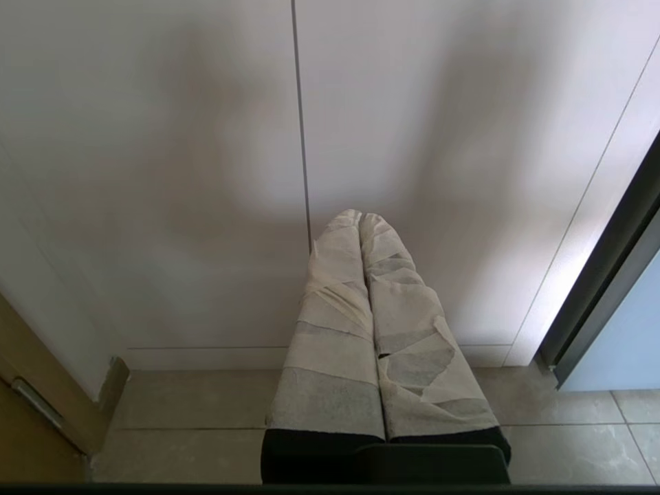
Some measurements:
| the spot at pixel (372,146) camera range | 67 cm |
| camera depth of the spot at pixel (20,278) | 73 cm |
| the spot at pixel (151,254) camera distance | 82 cm |
